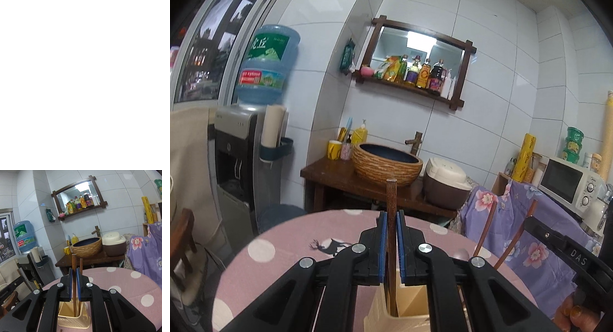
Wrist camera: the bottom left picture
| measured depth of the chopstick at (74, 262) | 12 centimeters |
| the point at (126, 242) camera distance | 74 centimeters |
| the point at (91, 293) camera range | 7 centimeters |
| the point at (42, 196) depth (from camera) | 79 centimeters |
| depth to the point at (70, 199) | 93 centimeters |
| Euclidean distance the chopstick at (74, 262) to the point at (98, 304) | 7 centimeters |
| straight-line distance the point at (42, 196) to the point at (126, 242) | 125 centimeters |
